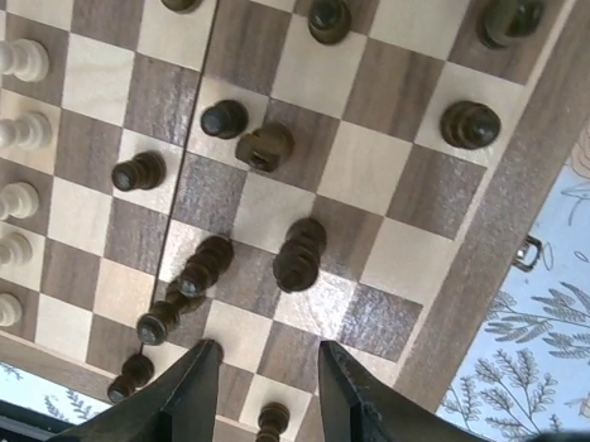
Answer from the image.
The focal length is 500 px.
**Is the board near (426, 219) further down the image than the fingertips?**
no

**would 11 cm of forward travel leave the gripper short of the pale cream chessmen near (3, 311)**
no

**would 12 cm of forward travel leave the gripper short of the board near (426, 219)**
no

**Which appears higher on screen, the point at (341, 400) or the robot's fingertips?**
the robot's fingertips

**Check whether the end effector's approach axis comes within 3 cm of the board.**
no

